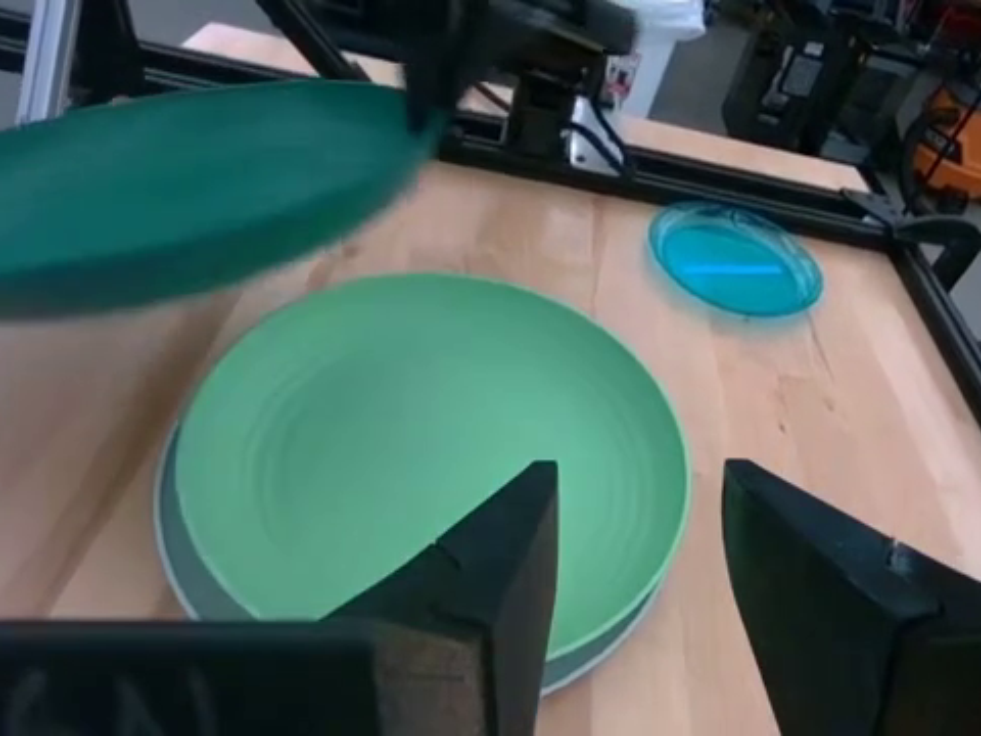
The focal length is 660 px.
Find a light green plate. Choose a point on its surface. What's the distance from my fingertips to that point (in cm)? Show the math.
Where the fingertips would meet: pixel (636, 486), depth ≈ 10.9 cm
Light green plate: pixel (417, 381), depth ≈ 39.4 cm
Ahead = object depth - fingertip depth = 39.4 - 10.9 = 28.5 cm
Right of the fingertips ≈ -10.2 cm
Down from the fingertips ≈ -1.4 cm
Distance = √(ahead² + right² + down²) = √(28.5² + (-10.2)² + (-1.4)²) = 30.3 cm
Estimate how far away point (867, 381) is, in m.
0.511
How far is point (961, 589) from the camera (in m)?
0.064
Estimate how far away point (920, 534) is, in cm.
41.5
